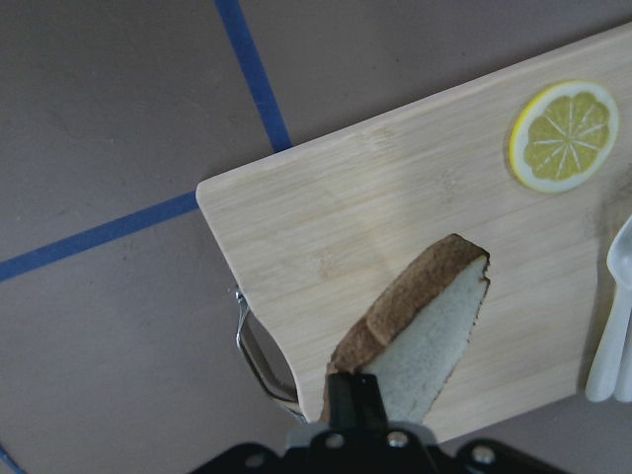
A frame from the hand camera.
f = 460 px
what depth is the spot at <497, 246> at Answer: 26.2 cm
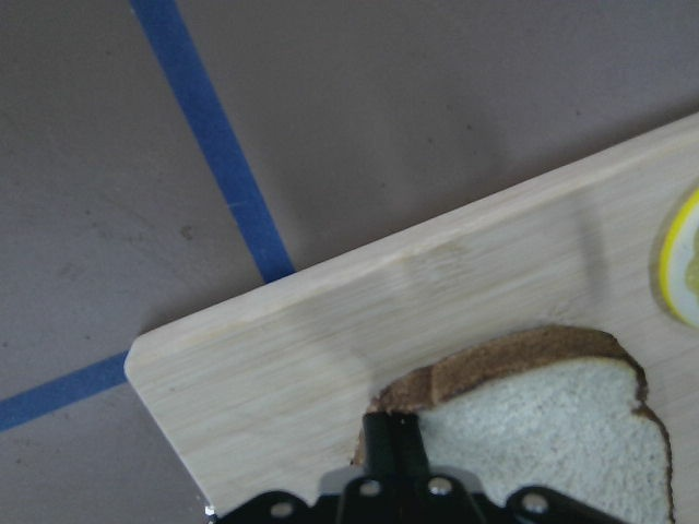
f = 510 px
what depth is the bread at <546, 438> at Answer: 15.3 cm
